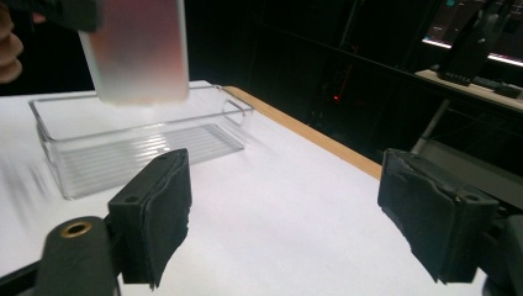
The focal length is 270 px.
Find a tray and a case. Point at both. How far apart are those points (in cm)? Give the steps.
Tray: at (142, 144), depth ≈ 38.7 cm
Case: at (138, 52), depth ≈ 19.0 cm
Offset in the image plane ≈ 10.6 cm
Depth offset = 38.7 - 19.0 = 19.7 cm
Total distance = √(offset in the image plane² + depth offset²) = √(10.6² + 19.7²) = 22.4 cm
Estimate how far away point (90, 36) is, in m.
0.18
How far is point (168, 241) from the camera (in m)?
0.07
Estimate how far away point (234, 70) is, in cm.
147.9
